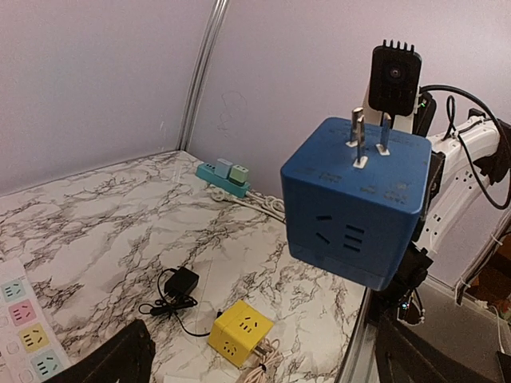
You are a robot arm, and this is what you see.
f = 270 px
Operator: In the direction the gripper is pointing, how far off is the blue cube near (355,203)?
Robot: Around 2.5 centimetres.
Operator: Does the end effector have to travel left to line up with the blue cube near (355,203)? Write 1 for yes and 0 for no.
Robot: 0
Operator: What vertical jog, in the gripper's frame, puts the fingertips in line with the blue cube near (355,203)?
Robot: Up by 4.4 centimetres.
